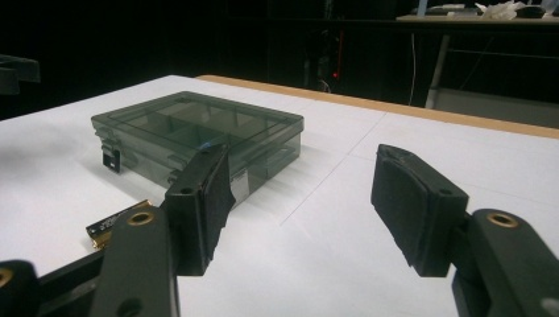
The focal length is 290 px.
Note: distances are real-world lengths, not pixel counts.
- distance from the spot at (456, 141) to the spot at (479, 123): 13.2 centimeters
- nearer to lens (the spot at (28, 255) / the spot at (483, 71)): the spot at (28, 255)
- direct distance the spot at (394, 61)–the spot at (28, 255): 177.3 centimeters
- further back: the spot at (219, 138) or the spot at (343, 75): the spot at (343, 75)
